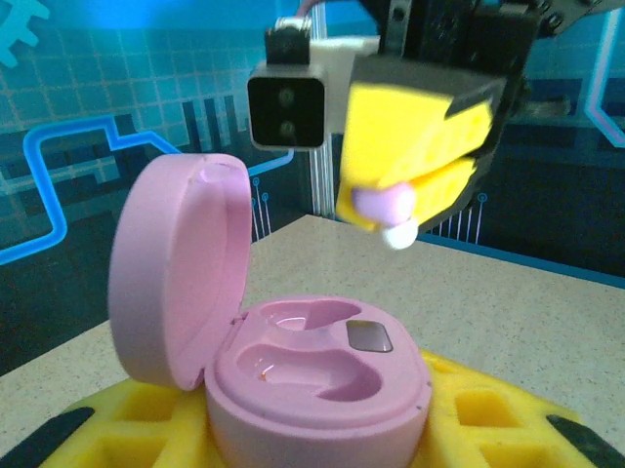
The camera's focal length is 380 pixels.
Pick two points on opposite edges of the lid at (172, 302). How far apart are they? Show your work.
Physical size: about 3.5 cm
Edges: (160, 384), (196, 155)
Apparent size = sqrt((196 - 160)^2 + (384 - 155)^2) = 232 px
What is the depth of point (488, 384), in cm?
6.7
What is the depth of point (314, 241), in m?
0.782
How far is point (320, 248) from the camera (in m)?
0.753
